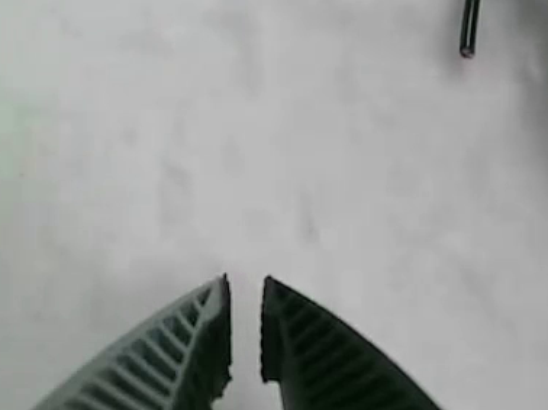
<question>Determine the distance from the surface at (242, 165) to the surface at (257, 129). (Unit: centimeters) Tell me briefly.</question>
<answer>Measured point to point, the surface at (242, 165) and the surface at (257, 129) are 1 cm apart.</answer>
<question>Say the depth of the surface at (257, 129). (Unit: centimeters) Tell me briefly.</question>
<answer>The range from the camera to the surface at (257, 129) is 15 cm.</answer>
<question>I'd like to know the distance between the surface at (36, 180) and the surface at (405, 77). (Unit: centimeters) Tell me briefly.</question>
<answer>The estimated distance from the surface at (405, 77) to the surface at (36, 180) is 9 cm.</answer>
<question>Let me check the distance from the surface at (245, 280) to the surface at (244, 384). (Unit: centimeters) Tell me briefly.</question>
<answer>The distance from the surface at (245, 280) to the surface at (244, 384) is 2 cm.</answer>
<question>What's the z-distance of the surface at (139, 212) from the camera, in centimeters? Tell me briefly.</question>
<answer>The depth of the surface at (139, 212) is 15 cm.</answer>
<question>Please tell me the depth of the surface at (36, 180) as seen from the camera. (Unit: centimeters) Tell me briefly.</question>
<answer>The z-distance from the camera to the surface at (36, 180) is 16 cm.</answer>
